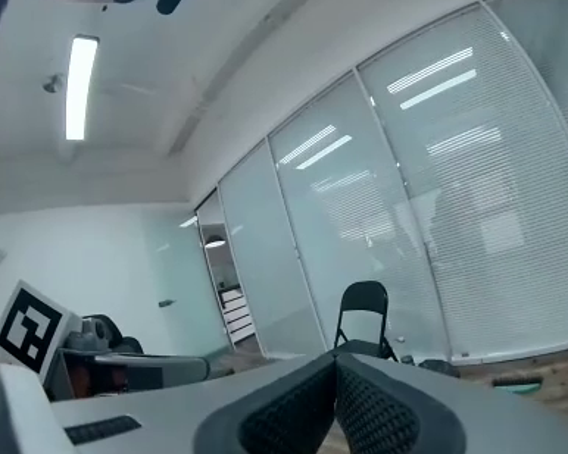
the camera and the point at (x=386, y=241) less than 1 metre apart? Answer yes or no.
No.
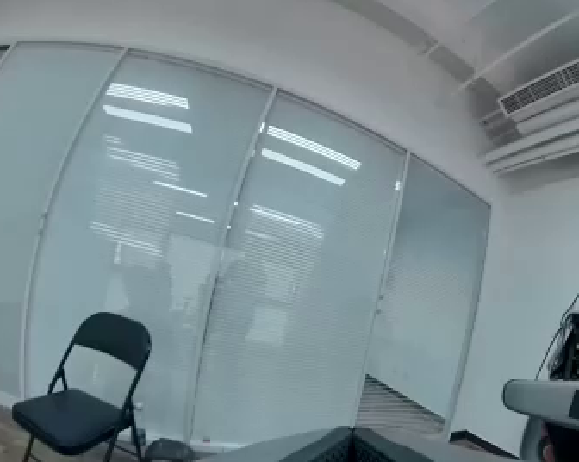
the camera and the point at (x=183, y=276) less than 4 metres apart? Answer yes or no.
Yes.
